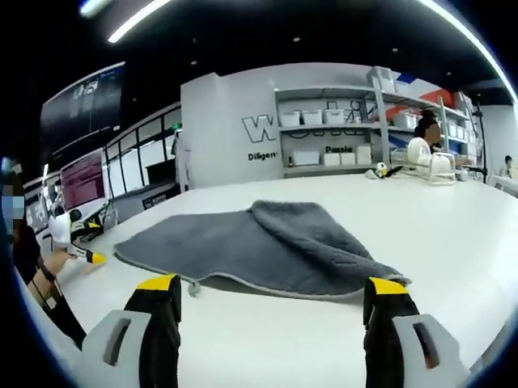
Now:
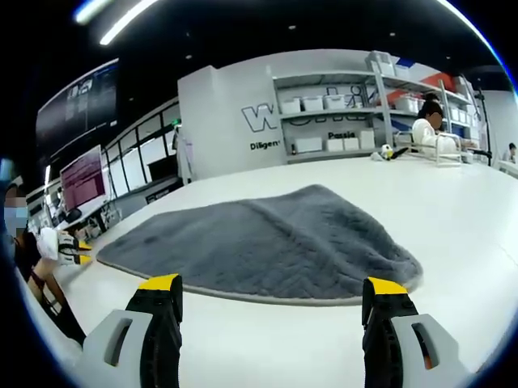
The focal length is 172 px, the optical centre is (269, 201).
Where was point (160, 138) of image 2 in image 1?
[160, 141]
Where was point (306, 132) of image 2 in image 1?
[304, 145]
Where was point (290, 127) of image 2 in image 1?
[288, 139]
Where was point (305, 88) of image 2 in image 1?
[306, 101]
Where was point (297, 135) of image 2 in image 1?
[295, 148]
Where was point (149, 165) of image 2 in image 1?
[147, 167]
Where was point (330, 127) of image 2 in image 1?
[328, 141]
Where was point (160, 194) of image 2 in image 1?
[157, 198]
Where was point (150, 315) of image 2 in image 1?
on the gripper
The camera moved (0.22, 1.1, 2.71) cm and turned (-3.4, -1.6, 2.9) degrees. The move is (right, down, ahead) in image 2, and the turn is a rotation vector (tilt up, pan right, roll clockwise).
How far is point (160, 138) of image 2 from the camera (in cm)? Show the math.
Same point in image 1: (160, 141)
Lens distortion: too large to triangulate
Depth ≈ 333.8 cm
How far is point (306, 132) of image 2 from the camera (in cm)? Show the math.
Same point in image 1: (304, 145)
Lens distortion: too large to triangulate
Depth ≈ 254.8 cm
